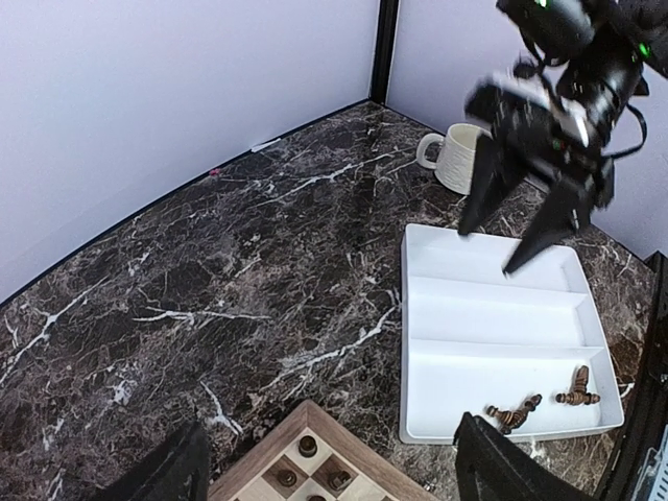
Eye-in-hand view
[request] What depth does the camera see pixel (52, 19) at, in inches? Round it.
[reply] 11
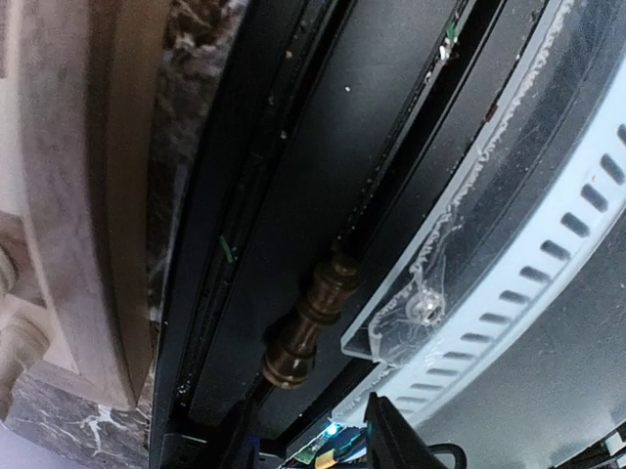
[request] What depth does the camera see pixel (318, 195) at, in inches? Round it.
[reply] 3
